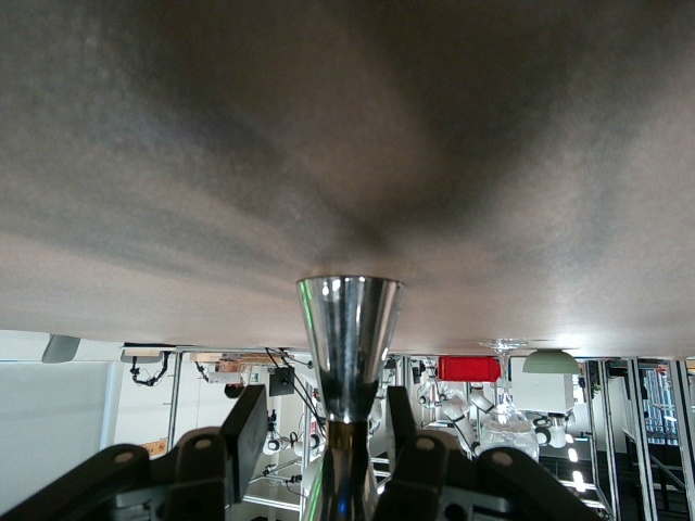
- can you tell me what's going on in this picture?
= an upside-down view shows a gripper's two black fingers around a shiny hourglass-shaped metal cup on a table, with a red object, a green bowl, a clear stemmed glass and robot equipment further back.
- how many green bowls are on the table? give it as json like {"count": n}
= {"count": 1}
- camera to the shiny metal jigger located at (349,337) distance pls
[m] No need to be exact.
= 0.14
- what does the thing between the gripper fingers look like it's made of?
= shiny polished metal
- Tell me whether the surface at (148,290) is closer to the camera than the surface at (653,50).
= no
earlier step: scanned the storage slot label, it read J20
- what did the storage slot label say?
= the storage slot label said J20.
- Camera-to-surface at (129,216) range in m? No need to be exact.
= 0.08
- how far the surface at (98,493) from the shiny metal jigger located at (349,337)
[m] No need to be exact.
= 0.08
